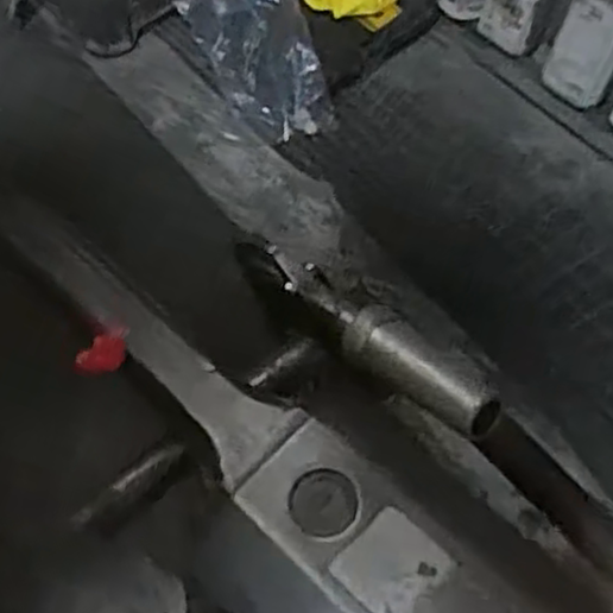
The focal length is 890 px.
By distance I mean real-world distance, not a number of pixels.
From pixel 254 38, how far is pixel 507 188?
1.446 feet

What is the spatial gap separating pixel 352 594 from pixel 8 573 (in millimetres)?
137

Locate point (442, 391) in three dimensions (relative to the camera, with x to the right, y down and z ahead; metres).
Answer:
(0.049, 0.031, 0.340)

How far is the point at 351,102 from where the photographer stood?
1404 millimetres

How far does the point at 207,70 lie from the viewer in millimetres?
1366

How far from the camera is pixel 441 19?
1.413 meters

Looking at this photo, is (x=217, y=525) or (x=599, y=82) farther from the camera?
(x=599, y=82)

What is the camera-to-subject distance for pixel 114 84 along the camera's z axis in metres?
1.377

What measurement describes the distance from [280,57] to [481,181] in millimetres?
357

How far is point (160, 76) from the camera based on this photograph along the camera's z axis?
140.6cm

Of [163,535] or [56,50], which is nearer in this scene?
[163,535]

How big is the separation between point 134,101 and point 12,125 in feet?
0.959

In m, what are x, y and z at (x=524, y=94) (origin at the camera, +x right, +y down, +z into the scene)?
(0.332, -0.325, 1.376)

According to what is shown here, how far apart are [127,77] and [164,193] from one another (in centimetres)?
19.8

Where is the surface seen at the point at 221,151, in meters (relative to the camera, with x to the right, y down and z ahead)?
(-0.129, -0.237, 1.342)

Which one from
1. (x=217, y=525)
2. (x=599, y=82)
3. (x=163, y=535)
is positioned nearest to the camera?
(x=217, y=525)

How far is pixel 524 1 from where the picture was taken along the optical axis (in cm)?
127.4

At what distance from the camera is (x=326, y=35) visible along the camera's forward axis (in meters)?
1.389

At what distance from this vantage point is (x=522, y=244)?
1.289 m

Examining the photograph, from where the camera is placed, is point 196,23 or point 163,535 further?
point 196,23

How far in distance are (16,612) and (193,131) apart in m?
1.063

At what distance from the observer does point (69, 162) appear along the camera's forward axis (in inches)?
58.44

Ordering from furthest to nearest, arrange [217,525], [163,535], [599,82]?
[599,82] → [163,535] → [217,525]
